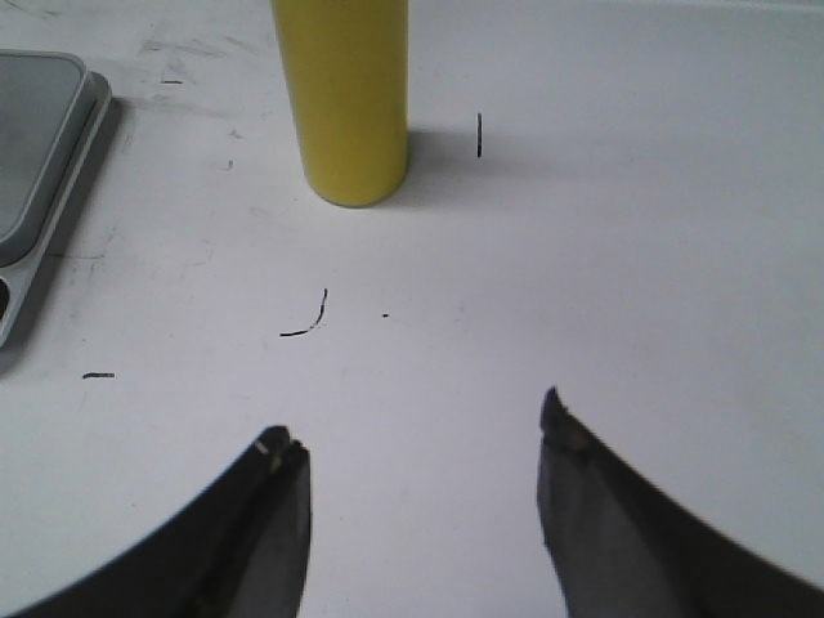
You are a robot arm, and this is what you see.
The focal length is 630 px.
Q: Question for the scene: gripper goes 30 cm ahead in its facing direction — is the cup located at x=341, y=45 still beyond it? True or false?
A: False.
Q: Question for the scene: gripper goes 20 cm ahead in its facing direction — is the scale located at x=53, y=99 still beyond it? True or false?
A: True.
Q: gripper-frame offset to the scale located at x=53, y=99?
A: 20.9 cm left, then 4.6 cm up, then 28.5 cm forward.
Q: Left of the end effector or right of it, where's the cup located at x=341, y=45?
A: Left.
